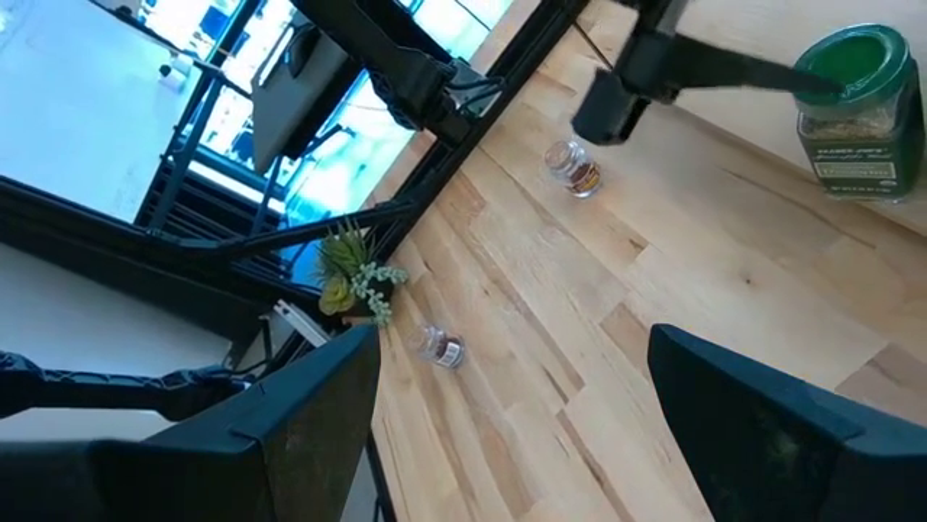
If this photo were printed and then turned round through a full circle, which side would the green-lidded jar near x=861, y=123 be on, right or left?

right

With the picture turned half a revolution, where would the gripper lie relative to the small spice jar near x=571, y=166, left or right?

right

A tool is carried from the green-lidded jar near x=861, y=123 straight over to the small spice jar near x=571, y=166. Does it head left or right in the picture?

left

